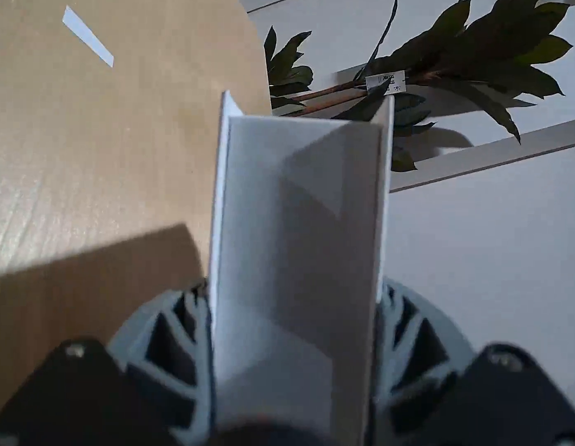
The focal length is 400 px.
depth of pixel (81,310) - 184 mm
pixel (381,75) depth estimate - 1222 mm
more distant: pixel (67,6) or pixel (208,106) - pixel (208,106)
pixel (16,268) distance from viewpoint - 154 mm
